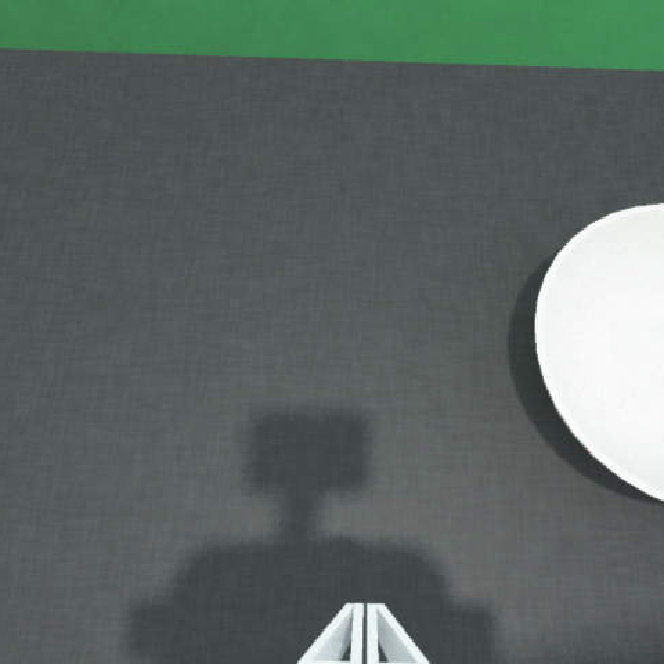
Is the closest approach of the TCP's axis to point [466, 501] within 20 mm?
no
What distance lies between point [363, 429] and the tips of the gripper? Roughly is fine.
139 mm
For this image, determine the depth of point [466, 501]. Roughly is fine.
258 mm
